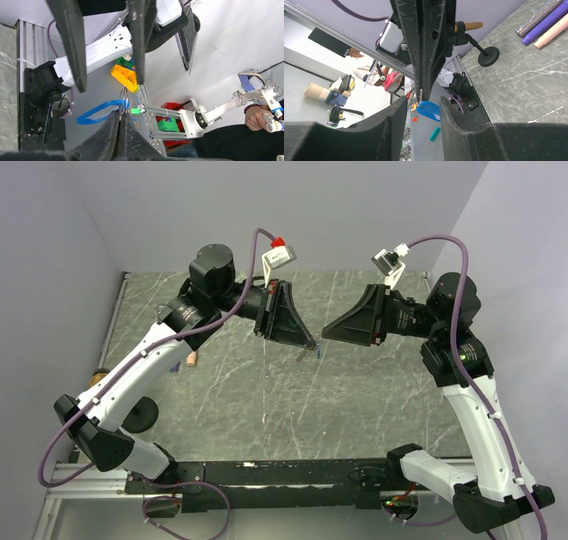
- Where along the depth axis is the spot at 181,154, counting from the camera? Answer in centimetres.
- About 106 cm from the camera.
- Estimate the camera's range to the spot at 167,70. Answer in centimetres.
- 166 cm from the camera.
- Find how much deeper the spot at 255,39 is than the spot at 211,153 in this image. Answer in centimetres.
- by 61 cm
- How far are the spot at 259,65 and the spot at 211,153 from each other? Answer in centimetres.
- roughly 147 cm
- What's the z-distance of the spot at 119,21 from the camera? Answer in centimetres.
- Roughly 82 cm.
- What's the 3D distance the spot at 255,39 to the spot at 119,21? Answer in centimetres.
- Approximately 122 cm.
